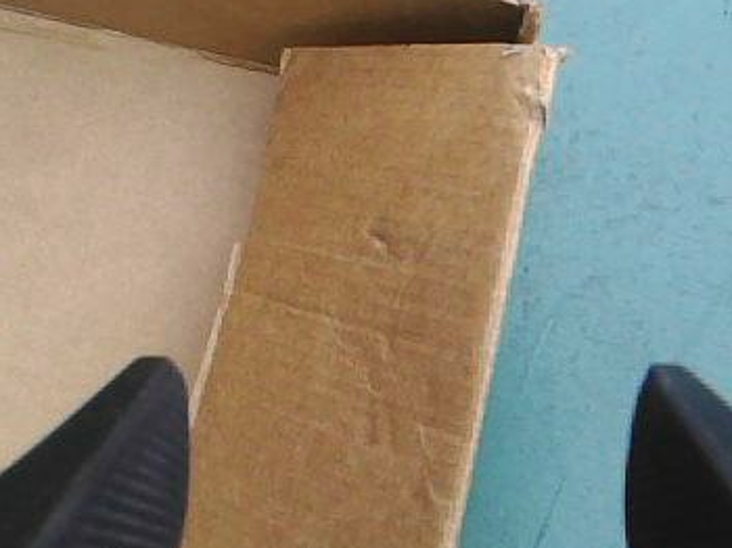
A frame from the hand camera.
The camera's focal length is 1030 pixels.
Please tell me the depth of the spot at pixel 676,203 as seen from the camera. [cm] ~33.8 centimeters.
What is the distance between the camera and the spot at pixel 275,24, in cm? ~29.8 centimeters.
More than 17 centimeters between the camera and the spot at pixel 149,226? Return a boolean. True
